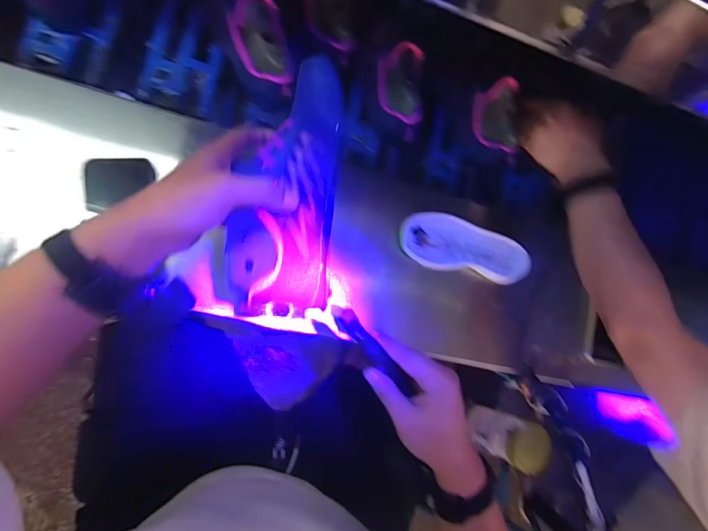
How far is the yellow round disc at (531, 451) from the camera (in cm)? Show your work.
Edges: (528, 421), (528, 476)
Real span ≈ 8.6 cm
Span in the image = 476 - 421 = 55 px
Focal length ≈ 390 px
Distance from the camera = focal length * real span / span in the image = 390 * 8.6 / 55 = 61.0 cm
